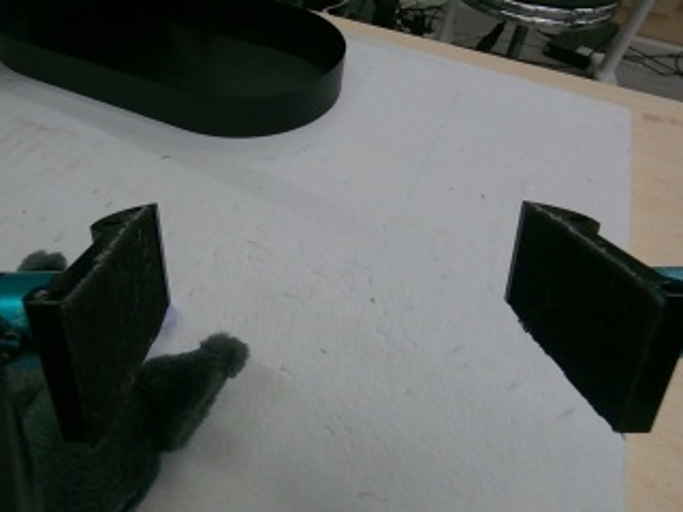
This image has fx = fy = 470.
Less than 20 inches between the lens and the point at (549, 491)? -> Yes
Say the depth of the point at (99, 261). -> 78 millimetres
